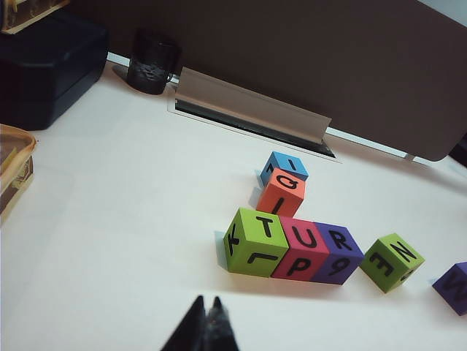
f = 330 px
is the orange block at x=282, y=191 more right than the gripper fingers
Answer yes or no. yes
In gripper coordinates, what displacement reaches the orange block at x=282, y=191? 6.4 cm right, 15.5 cm down, 31.6 cm forward
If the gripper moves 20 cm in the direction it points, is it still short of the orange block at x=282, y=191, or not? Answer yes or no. yes
